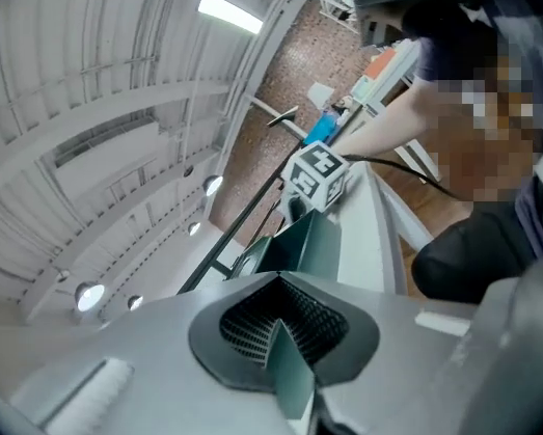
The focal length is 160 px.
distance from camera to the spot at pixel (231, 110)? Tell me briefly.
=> The camera sees the spot at pixel (231, 110) at a depth of 333.7 centimeters.
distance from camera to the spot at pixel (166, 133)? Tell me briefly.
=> The camera sees the spot at pixel (166, 133) at a depth of 201.5 centimeters.
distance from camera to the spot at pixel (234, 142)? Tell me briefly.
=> The camera sees the spot at pixel (234, 142) at a depth of 405.1 centimeters.
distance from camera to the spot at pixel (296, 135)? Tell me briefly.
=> The camera sees the spot at pixel (296, 135) at a depth of 342.2 centimeters.
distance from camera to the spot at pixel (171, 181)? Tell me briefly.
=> The camera sees the spot at pixel (171, 181) at a depth of 287.5 centimeters.
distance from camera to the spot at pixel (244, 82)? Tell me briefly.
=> The camera sees the spot at pixel (244, 82) at a depth of 290.7 centimeters.
